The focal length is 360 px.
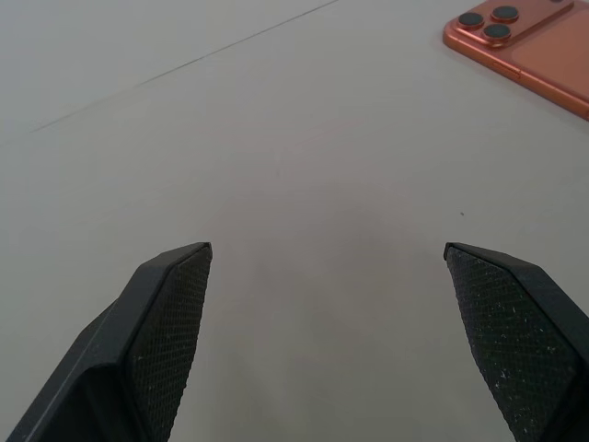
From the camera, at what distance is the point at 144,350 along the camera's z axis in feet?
0.197

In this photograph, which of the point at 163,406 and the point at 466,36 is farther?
the point at 466,36

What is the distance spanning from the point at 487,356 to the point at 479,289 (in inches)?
0.59

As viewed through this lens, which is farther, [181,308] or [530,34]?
[530,34]

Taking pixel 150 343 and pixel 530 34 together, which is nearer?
pixel 150 343

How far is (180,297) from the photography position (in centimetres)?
7.6

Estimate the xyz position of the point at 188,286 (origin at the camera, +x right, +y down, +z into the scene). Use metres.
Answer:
(-0.024, 0.014, 0.082)

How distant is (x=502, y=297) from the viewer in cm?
7.5

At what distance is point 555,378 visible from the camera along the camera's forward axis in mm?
60

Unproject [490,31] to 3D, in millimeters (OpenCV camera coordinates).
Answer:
(115, -112, 209)

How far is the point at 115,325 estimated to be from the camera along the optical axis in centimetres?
6.1

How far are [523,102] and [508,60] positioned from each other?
0.093 ft

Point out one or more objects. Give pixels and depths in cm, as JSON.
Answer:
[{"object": "phone", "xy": [534, 47], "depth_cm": 20.1}]

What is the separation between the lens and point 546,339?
62mm

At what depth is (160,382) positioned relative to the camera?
0.215 feet

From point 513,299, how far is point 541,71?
0.573ft

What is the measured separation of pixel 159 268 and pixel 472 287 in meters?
0.072

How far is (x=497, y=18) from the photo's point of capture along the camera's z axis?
0.215 metres
